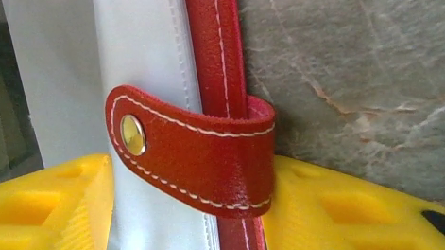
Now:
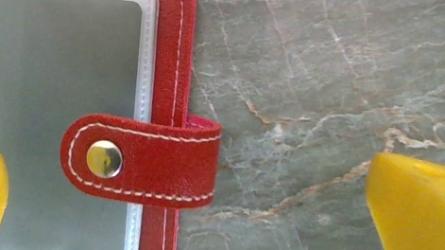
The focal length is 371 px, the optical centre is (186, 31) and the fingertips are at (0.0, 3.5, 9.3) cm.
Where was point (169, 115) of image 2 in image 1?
[222, 97]
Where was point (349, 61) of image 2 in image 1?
out of view
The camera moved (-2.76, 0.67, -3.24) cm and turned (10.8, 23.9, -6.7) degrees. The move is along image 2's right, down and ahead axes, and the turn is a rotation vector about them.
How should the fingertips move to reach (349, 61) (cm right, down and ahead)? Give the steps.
In image 1: out of view, so can't triangulate
Depth by eye ~ 11.0 cm
Right of the camera = (x - centre x) * depth / focal length = (349 - 186) * 11.0 / 371 = 4.8 cm
Down from the camera = (y - centre y) * depth / focal length = (61 - 31) * 11.0 / 371 = 0.9 cm
Offset = (right, down, depth) - fingertips = (4.8, 0.9, 11.0) - (0.0, 3.5, 9.3) = (4.8, -2.6, 1.7) cm
Between the fingers? no
